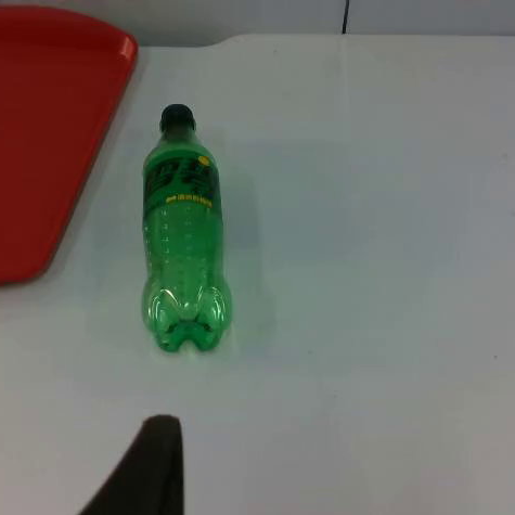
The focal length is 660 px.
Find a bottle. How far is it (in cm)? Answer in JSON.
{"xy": [187, 300], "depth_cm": 43.9}
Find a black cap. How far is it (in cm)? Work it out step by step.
Location: (177, 114)
Opposite edges: (161, 118), (192, 116)
Size in the image = sqrt((192 - 161)^2 + (118 - 116)^2) = 31 px
Physical size: about 2.7 cm
Depth = focal length * physical size / size in the image = 660 * 2.7 / 31 = 57.5 cm
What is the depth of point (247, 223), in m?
0.545
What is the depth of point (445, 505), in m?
0.390
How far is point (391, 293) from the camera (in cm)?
49.4
